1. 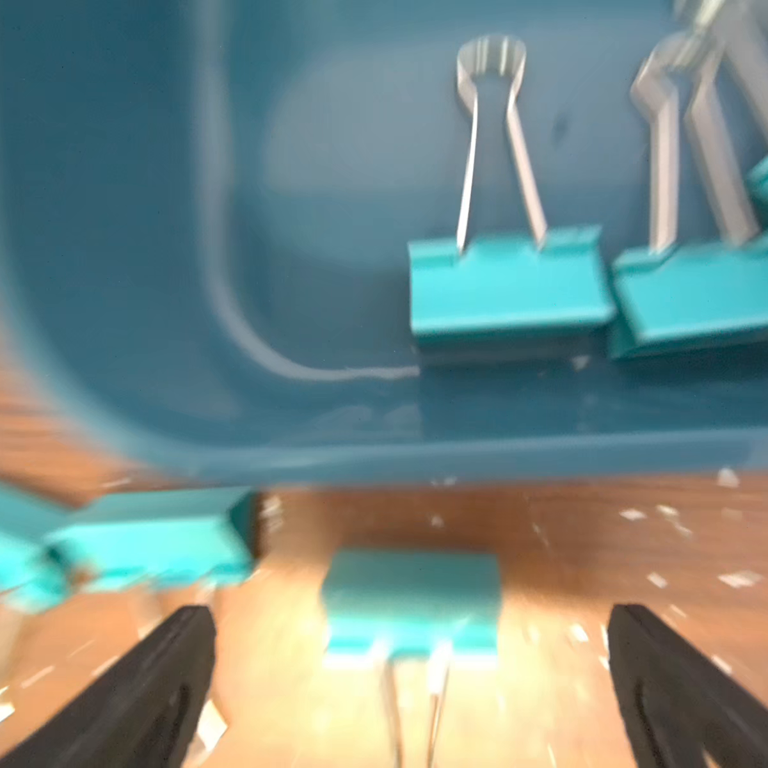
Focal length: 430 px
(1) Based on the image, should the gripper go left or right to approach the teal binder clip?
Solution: right
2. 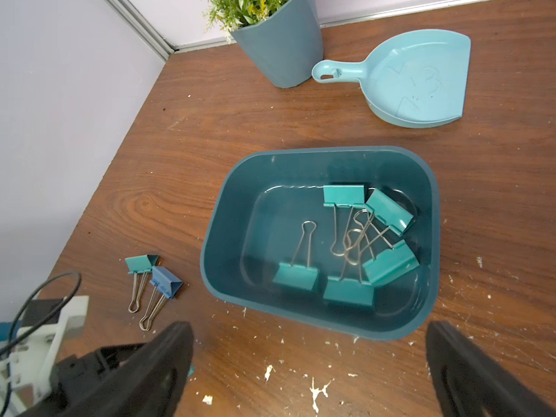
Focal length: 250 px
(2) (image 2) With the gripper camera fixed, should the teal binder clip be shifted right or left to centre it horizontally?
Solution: left
